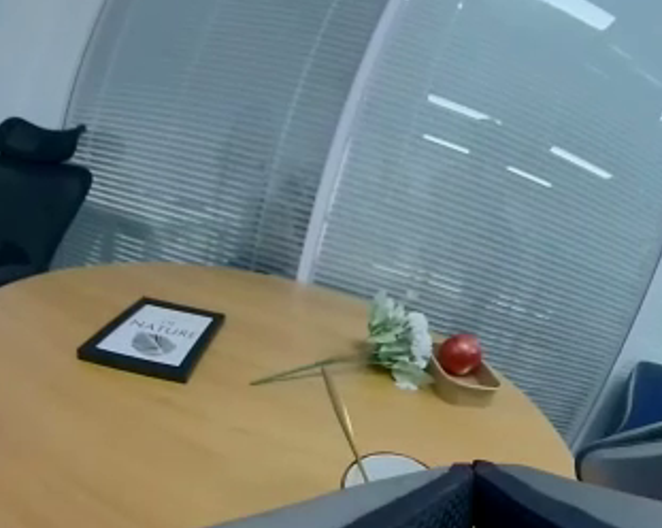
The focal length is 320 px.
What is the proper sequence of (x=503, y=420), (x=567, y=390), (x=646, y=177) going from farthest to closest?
(x=567, y=390) → (x=646, y=177) → (x=503, y=420)

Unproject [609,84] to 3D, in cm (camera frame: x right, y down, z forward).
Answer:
(76.4, -59.0, 66.6)

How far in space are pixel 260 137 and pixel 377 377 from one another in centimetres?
75.9

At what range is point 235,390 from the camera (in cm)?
41.1

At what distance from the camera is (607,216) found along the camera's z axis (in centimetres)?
72.0

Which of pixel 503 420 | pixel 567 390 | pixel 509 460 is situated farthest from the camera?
pixel 567 390

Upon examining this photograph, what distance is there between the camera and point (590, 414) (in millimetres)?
801

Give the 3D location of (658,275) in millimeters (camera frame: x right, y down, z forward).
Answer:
(1033, 5, 680)

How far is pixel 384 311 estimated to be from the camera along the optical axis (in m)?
0.54

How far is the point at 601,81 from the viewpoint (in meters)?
0.67

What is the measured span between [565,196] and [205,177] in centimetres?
106.3

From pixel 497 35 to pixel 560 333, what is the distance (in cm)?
93.4

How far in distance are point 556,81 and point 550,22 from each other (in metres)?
0.20

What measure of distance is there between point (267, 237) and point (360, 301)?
13.16 inches

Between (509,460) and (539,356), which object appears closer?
(509,460)

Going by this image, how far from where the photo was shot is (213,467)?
28.7 cm

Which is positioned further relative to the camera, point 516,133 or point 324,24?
point 324,24

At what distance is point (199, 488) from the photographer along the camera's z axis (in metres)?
0.26

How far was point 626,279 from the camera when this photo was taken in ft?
2.37

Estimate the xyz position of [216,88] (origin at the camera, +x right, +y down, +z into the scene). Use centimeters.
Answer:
(-36.7, -51.7, 97.1)

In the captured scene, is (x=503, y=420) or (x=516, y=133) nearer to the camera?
(x=503, y=420)

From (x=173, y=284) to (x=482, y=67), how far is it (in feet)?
3.05

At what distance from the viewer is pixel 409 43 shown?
0.81m
